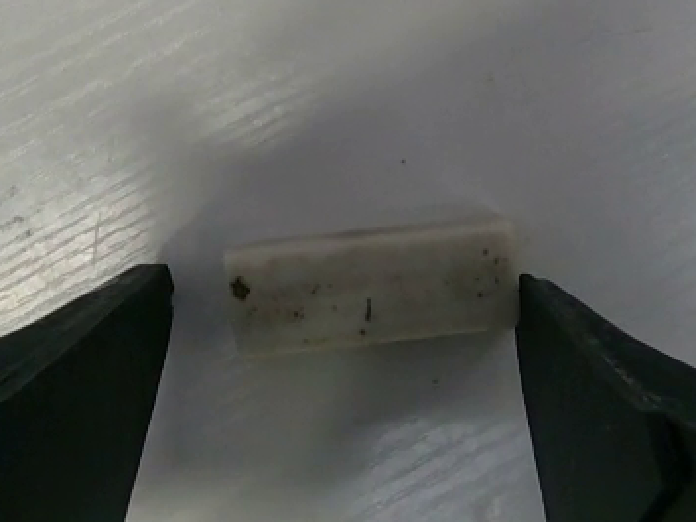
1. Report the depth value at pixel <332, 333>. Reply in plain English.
Pixel <332, 333> is at a depth of 14.4 cm.
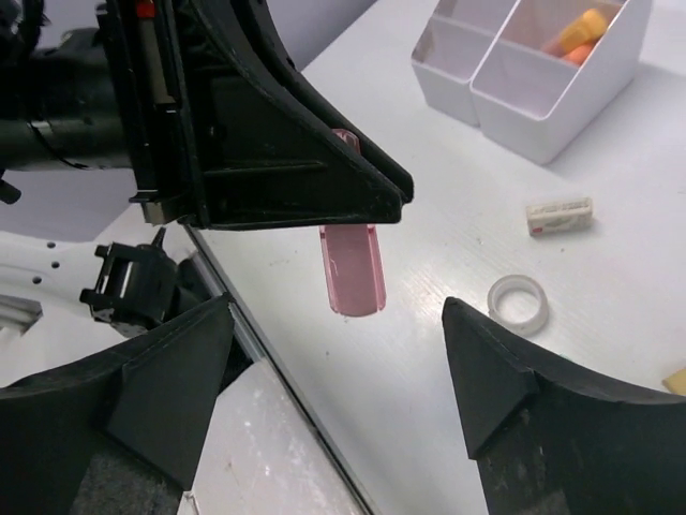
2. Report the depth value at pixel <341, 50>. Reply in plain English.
Pixel <341, 50> is at a depth of 65.9 cm.
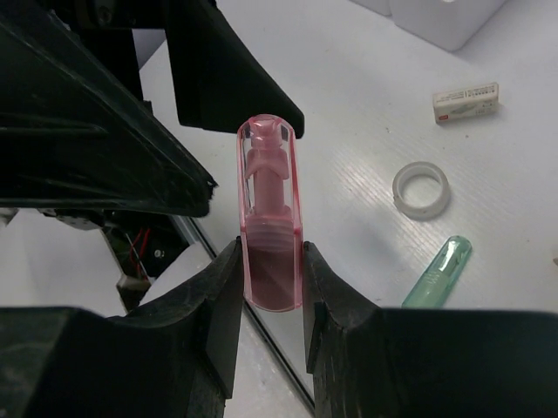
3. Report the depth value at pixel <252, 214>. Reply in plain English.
Pixel <252, 214> is at a depth of 12.9 cm.
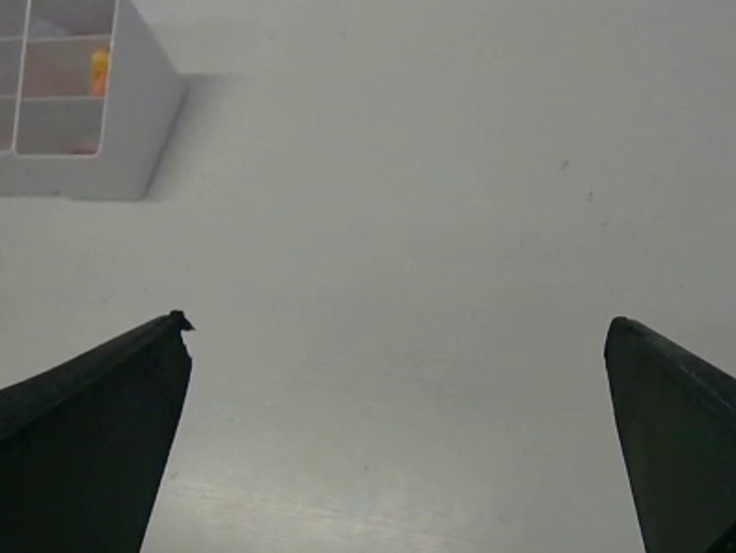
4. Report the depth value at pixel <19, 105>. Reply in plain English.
Pixel <19, 105> is at a depth of 66.6 cm.
